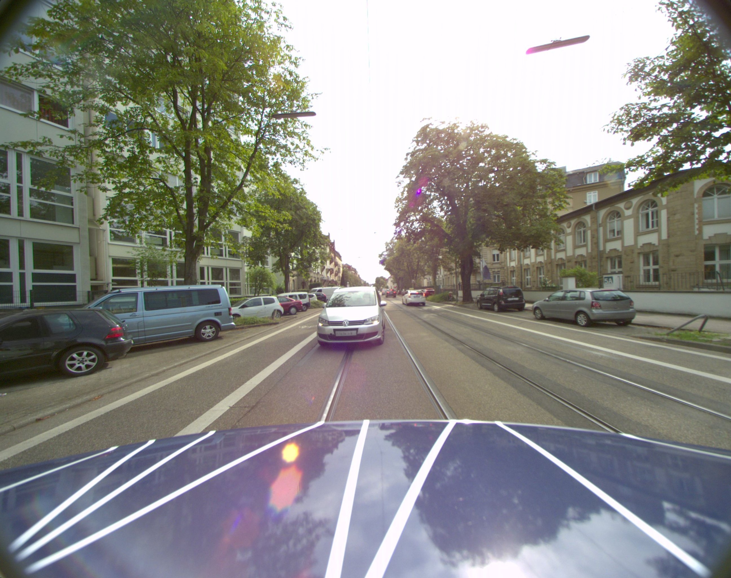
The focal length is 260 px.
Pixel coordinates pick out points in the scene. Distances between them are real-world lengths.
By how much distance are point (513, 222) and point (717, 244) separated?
1064 cm

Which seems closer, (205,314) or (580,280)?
(205,314)

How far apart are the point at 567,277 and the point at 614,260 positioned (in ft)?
22.9

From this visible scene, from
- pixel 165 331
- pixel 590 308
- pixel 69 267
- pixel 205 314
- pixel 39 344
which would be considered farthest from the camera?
pixel 69 267

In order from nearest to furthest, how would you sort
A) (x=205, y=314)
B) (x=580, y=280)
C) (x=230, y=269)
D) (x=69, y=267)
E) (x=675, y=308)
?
(x=205, y=314) < (x=675, y=308) < (x=69, y=267) < (x=580, y=280) < (x=230, y=269)

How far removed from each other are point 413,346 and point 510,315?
10.2m

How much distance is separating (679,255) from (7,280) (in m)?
34.3

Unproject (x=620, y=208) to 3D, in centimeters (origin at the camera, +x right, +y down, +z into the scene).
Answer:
(1904, -624, 1929)

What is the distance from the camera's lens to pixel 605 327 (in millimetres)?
10062

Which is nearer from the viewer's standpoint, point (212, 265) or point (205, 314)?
point (205, 314)

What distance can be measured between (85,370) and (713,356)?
45.1 feet

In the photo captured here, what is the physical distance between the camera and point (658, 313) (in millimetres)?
11436

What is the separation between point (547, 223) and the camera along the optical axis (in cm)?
1620

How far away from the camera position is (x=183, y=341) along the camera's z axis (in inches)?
381

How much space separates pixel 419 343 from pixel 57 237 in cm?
1679

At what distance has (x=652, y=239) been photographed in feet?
56.4

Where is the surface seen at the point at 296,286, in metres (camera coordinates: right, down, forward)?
(-12.29, -1.01, 44.94)

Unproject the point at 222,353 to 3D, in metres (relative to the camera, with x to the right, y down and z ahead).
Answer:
(-4.33, 1.83, 7.69)

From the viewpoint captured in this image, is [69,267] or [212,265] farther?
[212,265]

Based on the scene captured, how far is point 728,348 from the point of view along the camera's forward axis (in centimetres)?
604

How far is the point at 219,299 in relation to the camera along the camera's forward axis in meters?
9.12

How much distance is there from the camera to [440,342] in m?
7.96

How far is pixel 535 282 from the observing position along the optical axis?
29.7 m
